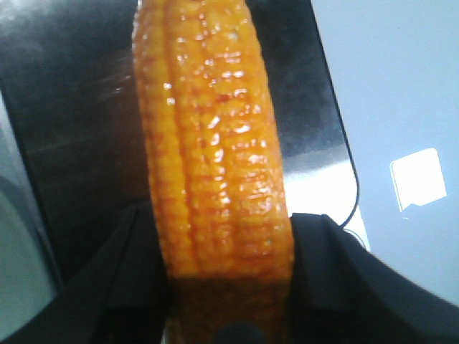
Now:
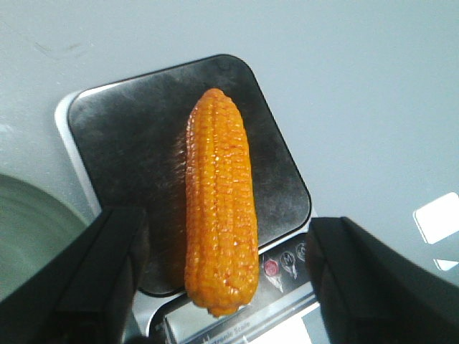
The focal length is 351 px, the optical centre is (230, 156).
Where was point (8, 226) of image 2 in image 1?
out of view
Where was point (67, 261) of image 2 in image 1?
on the gripper
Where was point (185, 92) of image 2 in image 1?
out of view
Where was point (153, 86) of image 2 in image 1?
out of view
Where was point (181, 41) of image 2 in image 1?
out of view
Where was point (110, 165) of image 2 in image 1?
[51, 108]
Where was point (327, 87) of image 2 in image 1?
[389, 21]
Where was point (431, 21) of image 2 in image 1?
out of view
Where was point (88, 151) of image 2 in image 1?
[12, 78]
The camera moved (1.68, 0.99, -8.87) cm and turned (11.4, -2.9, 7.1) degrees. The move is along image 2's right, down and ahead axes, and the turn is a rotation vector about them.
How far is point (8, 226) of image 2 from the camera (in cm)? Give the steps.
In image 1: out of view, so can't triangulate
Estimated depth ≈ 22.1 cm
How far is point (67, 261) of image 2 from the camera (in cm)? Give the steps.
In image 1: it moves with the camera, so can't triangulate
Estimated depth ≈ 8.3 cm
